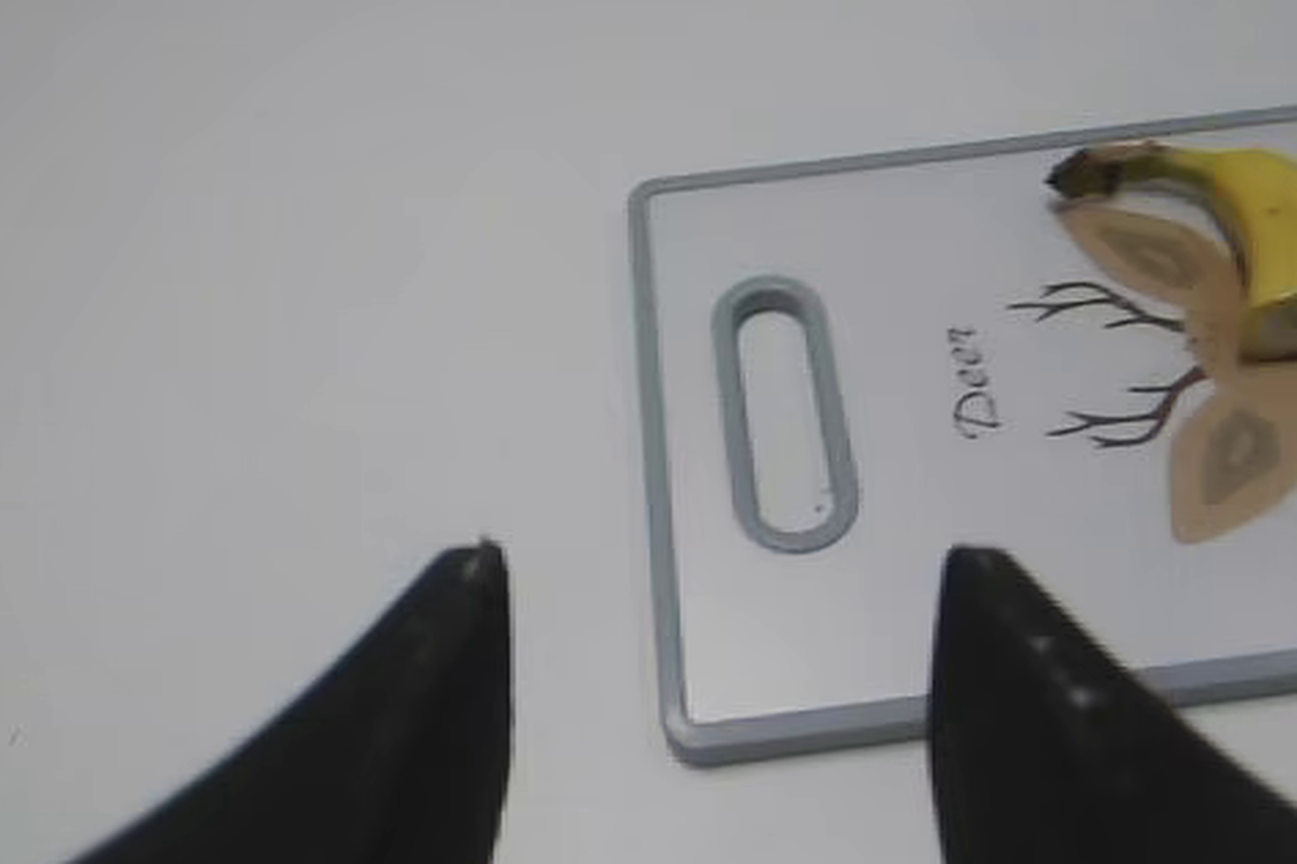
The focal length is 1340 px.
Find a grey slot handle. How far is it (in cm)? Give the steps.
Position in the image: (758, 294)
Edge pixels: (725, 424), (839, 405)
Size in the image = √((839 - 725)² + (424 - 405)²) = 116 px
Real size ≈ 3.8 cm
Depth = focal length · real size / size in the image = 1340 · 3.8 / 116 = 43.9 cm
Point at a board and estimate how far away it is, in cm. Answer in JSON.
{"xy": [1002, 385], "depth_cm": 45.1}
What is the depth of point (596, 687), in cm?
39.8
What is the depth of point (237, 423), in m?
0.472
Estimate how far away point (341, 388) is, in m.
0.478
